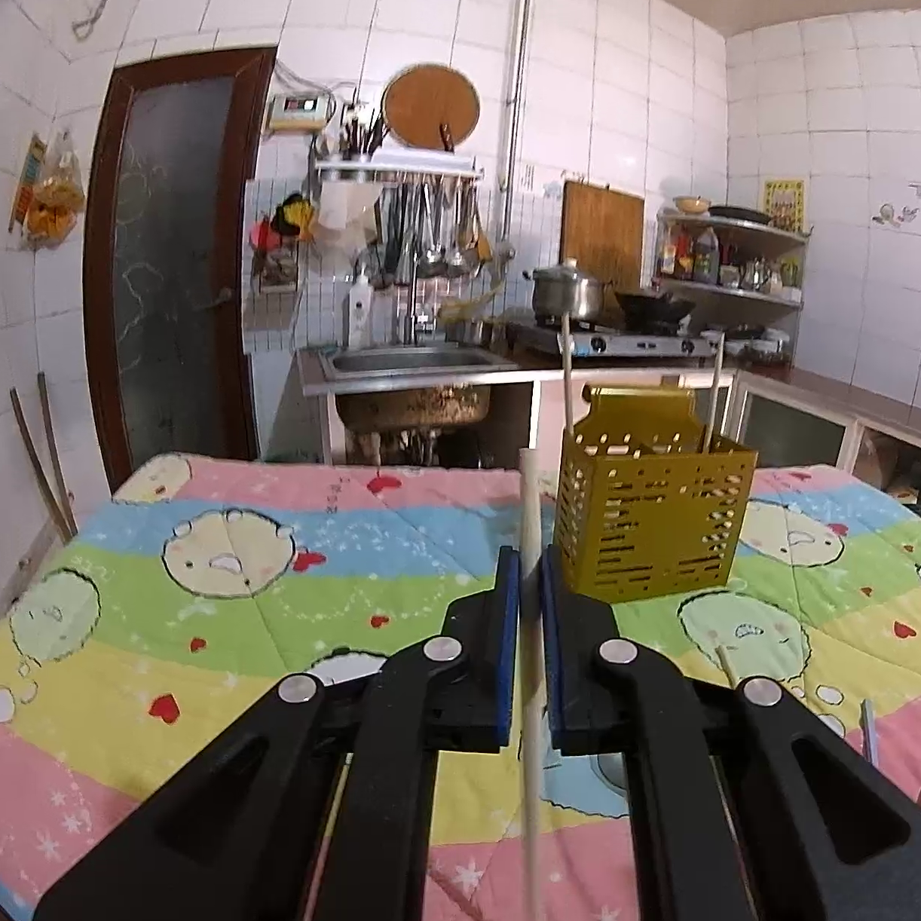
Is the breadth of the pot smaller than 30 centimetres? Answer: Yes.
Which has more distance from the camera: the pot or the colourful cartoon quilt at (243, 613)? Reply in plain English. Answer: When the colourful cartoon quilt and the pot are compared by camera distance, the farther is the pot.
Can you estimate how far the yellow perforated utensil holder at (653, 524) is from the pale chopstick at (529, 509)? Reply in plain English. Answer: Taking depth into account, the pale chopstick and the yellow perforated utensil holder are 24.1 centimetres apart.
